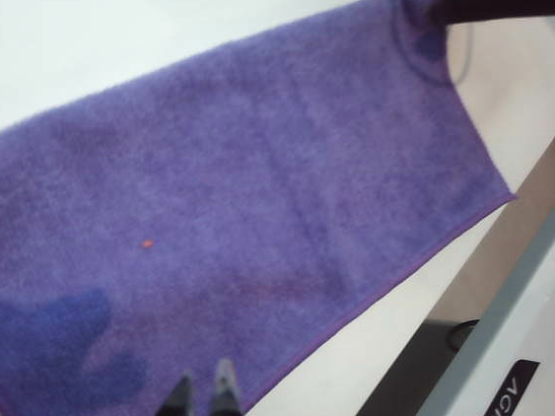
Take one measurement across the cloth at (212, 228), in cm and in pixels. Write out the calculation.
Actual span ≈ 15.4 cm
Edge pixels: (151, 74), (274, 384)
Span in the image = √((274 − 151)² + (384 − 74)²) = 334 px
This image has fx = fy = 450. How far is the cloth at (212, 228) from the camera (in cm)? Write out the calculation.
Depth = focal length × actual span ÷ span in the image = 450 × 15.4 ÷ 334 = 20.7 cm
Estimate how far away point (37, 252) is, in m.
0.165
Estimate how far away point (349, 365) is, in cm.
25.3
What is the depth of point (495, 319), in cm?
36.1
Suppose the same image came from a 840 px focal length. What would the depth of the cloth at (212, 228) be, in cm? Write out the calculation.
Depth = focal length × actual span ÷ span in the image = 840 × 15.4 ÷ 334 = 38.7 cm
